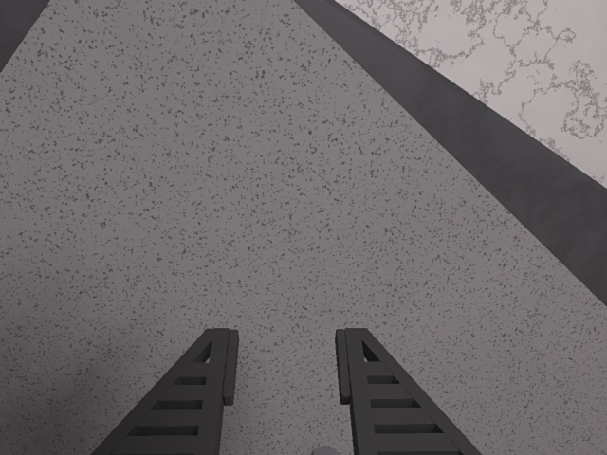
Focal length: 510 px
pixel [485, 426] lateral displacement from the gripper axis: 0.091 m right.
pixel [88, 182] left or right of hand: Left.
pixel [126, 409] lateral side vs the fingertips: Left.
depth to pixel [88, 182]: 0.177 m.
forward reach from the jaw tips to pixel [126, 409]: 0.044 m.
